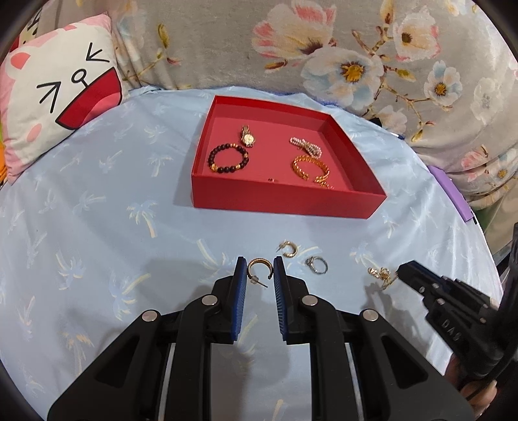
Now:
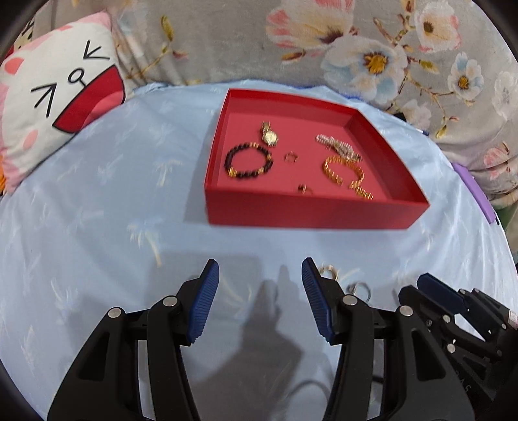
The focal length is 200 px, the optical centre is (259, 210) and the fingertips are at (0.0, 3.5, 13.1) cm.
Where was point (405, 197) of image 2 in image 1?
[364, 189]
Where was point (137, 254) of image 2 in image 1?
[134, 230]
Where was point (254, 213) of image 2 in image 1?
[230, 197]
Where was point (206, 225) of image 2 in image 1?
[192, 208]
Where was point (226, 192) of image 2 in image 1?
[209, 179]
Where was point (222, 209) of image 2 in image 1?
[205, 195]
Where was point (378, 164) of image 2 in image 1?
[345, 162]
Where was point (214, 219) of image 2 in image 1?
[198, 203]
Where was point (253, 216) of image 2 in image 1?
[230, 200]
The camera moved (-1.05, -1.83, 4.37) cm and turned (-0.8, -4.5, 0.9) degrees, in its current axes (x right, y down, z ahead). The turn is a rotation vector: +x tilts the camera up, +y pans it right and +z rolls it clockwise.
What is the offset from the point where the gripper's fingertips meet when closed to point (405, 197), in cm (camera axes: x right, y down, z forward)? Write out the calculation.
Match in image 1: (364, 189)
Lens distortion: too large to triangulate
Estimated depth ~ 21.0 cm
Right of the camera ~ 19.1 cm
Down from the camera ~ -1.7 cm
Offset = (right, down, depth) - fingertips = (19.1, -1.7, 21.0) - (0.0, 3.5, 13.1) = (19.1, -5.2, 7.9) cm
Would the fingertips close on that exact spot? no
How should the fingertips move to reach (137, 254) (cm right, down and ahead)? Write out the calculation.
Match in image 1: (134, 230)
Lens distortion: too large to triangulate
Estimated depth ~ 14.5 cm
Right of the camera ~ -10.5 cm
Down from the camera ~ 3.8 cm
Offset = (right, down, depth) - fingertips = (-10.5, 3.8, 14.5) - (0.0, 3.5, 13.1) = (-10.5, 0.3, 1.4) cm
Would the fingertips close on that exact spot? no
